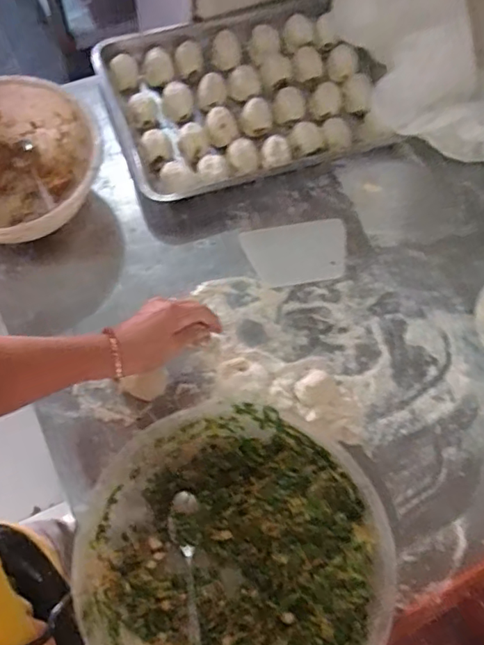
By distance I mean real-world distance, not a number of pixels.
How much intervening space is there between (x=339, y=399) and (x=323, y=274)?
181 mm

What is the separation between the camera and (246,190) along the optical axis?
2.537ft

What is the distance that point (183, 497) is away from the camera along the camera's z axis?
0.562 metres

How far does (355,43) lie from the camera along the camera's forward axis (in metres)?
0.842

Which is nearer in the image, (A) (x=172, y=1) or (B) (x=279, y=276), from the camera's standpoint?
(B) (x=279, y=276)

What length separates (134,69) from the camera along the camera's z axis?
875mm

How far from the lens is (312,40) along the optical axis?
0.884m

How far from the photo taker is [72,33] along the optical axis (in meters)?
2.316

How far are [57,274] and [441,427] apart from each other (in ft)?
1.935

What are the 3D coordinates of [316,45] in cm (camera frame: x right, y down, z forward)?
(12.1, -45.5, 88.5)

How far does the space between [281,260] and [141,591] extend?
0.452 m

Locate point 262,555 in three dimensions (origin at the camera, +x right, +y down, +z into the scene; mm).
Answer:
(22, 246, 531)

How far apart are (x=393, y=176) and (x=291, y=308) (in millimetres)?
274

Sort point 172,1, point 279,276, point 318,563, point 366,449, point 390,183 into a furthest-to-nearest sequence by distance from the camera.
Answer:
point 172,1 > point 390,183 > point 279,276 > point 366,449 > point 318,563

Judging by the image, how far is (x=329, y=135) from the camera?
80.4cm

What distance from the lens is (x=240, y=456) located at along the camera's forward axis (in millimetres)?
562

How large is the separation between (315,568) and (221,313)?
33.7cm

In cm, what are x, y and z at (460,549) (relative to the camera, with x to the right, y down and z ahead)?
(24.5, 25.6, 57.3)

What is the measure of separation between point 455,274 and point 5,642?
2.218ft

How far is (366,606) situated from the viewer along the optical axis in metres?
0.490

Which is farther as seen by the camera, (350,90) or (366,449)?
(350,90)

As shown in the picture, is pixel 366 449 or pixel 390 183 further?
pixel 390 183

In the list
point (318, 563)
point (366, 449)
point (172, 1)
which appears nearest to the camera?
point (318, 563)
